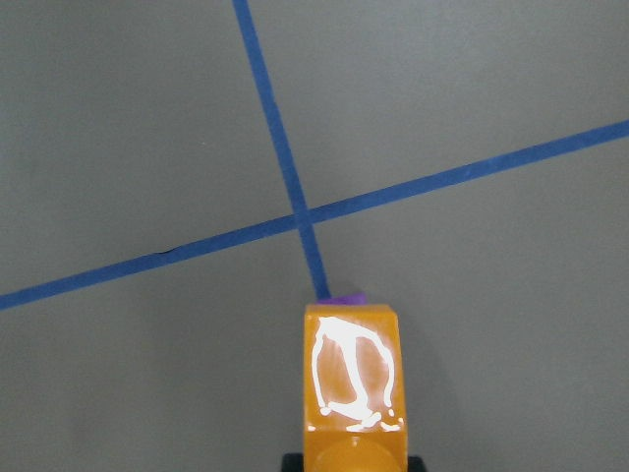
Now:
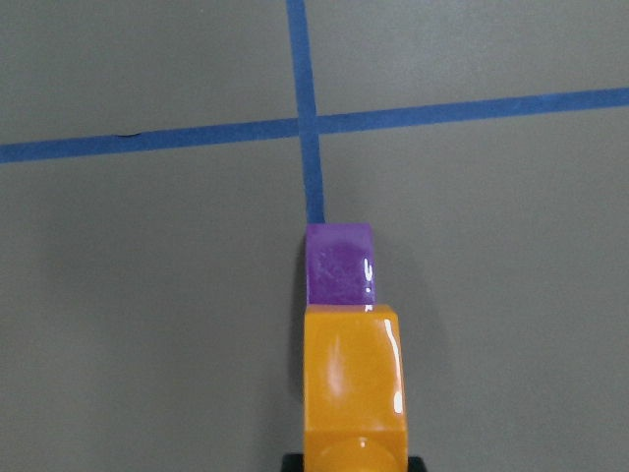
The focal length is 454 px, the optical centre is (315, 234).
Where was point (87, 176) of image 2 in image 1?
[141, 288]
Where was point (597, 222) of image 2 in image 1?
[553, 256]
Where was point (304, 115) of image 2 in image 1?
[298, 211]
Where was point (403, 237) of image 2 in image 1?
[394, 295]
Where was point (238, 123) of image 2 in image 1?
[248, 226]
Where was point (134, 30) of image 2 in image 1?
[157, 169]
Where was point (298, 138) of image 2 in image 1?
[296, 230]
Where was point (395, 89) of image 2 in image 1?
[366, 177]
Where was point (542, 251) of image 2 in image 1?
[511, 288]
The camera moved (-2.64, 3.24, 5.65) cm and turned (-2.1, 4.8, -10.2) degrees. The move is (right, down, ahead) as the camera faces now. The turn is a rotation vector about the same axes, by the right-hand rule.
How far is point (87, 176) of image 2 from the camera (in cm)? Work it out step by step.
Match in image 1: (141, 288)
Lens distortion: small
Without the rotation = (141, 288) rotated by (2.1, -4.8, 10.2) degrees = (91, 237)
Shift in y = 237 - 176 = 61 px
Pixels from centre = 237 - 234 = 3 px
Depth = (focal length · move down - pixels from centre · move ahead) / shift = (454 · 3.24 - 3 · 5.65) / 61 = (1470.96 - 16.95) / 61 = 1454.01 / 61 = 23.8 cm
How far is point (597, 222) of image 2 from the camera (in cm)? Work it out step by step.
Match in image 1: (553, 256)
Lens distortion: small
Without the rotation = (553, 256) rotated by (2.1, -4.8, 10.2) degrees = (500, 276)
Shift in x = 500 - 597 = -97 px
Pixels from centre = 500 - 315 = 185 px
Depth = (focal length · move right - pixels from centre · move ahead) / shift = (454 · (-2.64) - 185 · 5.65) / (-97) = (-1198.56 - 1045.25) / (-97) = -2243.81 / (-97) = 23.1 cm
